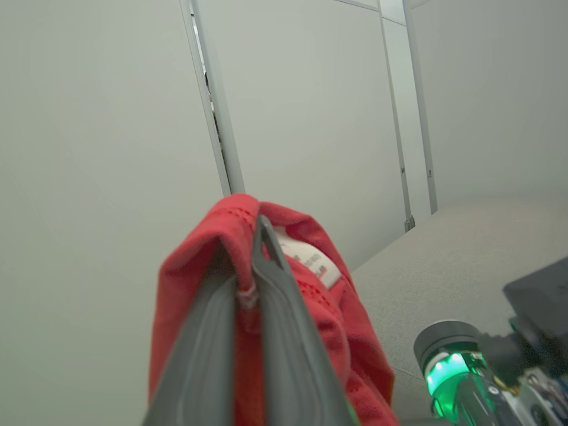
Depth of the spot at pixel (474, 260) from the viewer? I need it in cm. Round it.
About 69 cm from the camera.
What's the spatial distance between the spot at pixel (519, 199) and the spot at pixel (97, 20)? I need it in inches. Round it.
Looks like 55 in.
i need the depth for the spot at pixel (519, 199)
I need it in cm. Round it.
It's about 110 cm away.
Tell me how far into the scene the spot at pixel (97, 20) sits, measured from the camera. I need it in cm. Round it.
The spot at pixel (97, 20) sits about 54 cm away.
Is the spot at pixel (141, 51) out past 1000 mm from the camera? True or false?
false
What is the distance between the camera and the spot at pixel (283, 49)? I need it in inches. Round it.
37 in from the camera.
